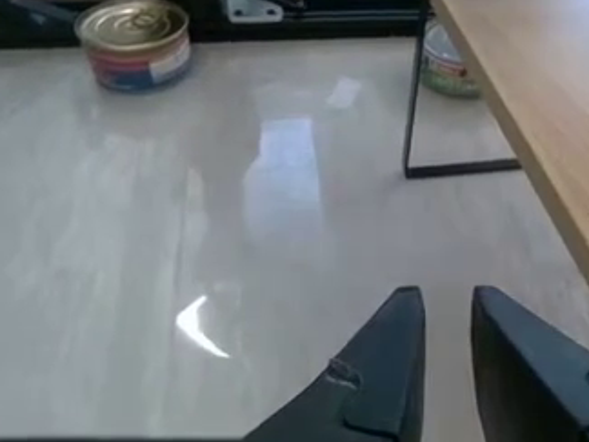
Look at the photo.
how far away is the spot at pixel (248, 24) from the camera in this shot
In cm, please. That's 58.1 centimeters.
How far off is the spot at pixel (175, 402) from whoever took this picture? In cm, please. About 31.8 centimeters from the camera.
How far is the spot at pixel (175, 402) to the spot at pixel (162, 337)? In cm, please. My estimate is 4.2 centimeters.
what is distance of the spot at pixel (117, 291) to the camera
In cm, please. Around 37.3 centimeters.
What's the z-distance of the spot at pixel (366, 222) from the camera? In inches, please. Maybe 16.0 inches.
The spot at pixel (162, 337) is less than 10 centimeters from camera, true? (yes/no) No.
